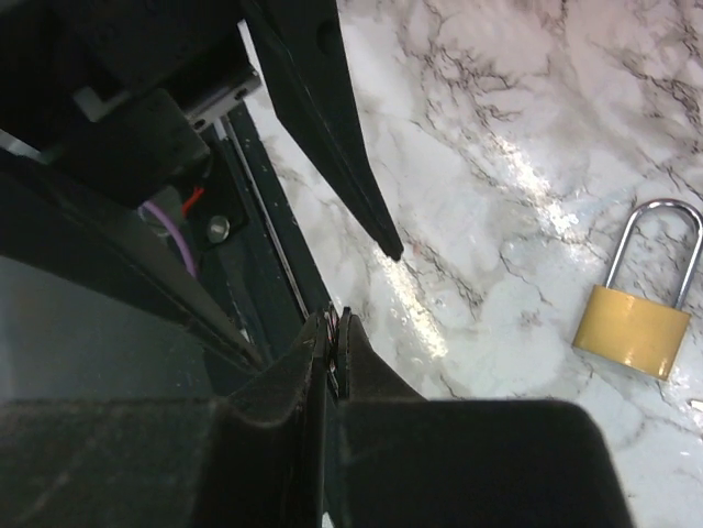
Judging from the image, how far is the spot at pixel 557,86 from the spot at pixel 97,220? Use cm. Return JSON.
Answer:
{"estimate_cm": 34.0}
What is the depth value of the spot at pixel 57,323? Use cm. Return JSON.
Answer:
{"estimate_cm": 57.5}
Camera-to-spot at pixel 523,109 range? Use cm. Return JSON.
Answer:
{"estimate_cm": 34.2}
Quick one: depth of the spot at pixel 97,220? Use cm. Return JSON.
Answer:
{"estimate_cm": 11.0}
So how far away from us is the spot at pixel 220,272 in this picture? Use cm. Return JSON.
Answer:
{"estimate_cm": 45.4}
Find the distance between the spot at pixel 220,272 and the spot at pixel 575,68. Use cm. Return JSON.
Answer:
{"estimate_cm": 37.1}
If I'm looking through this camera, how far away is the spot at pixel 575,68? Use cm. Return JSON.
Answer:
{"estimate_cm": 32.8}
